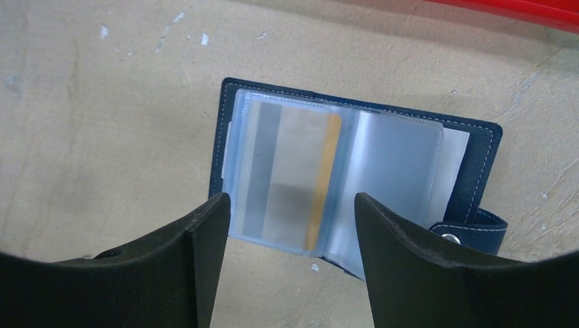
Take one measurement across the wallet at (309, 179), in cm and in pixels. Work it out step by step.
Actual span ≈ 15.9 cm
Endpoints: (212, 163), (487, 211)
Apparent span = sqrt((487 - 212)^2 + (211 - 163)^2) = 279 px
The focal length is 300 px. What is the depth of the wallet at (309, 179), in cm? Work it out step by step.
Depth = focal length * actual span / apparent span = 300 * 15.9 / 279 = 17.1 cm
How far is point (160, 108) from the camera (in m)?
0.198
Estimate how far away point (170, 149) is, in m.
0.202
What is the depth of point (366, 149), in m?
0.167
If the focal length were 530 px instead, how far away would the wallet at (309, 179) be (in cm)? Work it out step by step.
Depth = focal length * actual span / apparent span = 530 * 15.9 / 279 = 30.2 cm
